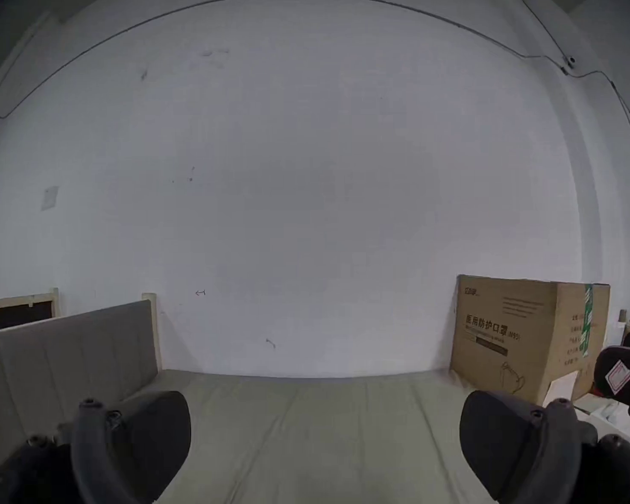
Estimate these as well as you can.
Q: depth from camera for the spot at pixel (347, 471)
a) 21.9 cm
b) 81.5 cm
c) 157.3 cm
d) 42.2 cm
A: d
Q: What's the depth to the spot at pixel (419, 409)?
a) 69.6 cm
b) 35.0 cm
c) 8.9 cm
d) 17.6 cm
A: a
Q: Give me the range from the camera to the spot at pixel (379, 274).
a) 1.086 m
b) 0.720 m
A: a
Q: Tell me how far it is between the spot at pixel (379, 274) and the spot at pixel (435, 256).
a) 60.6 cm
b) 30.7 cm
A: b
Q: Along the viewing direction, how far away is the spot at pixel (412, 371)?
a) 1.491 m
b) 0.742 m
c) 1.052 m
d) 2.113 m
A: c
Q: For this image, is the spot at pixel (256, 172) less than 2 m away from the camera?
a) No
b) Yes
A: b
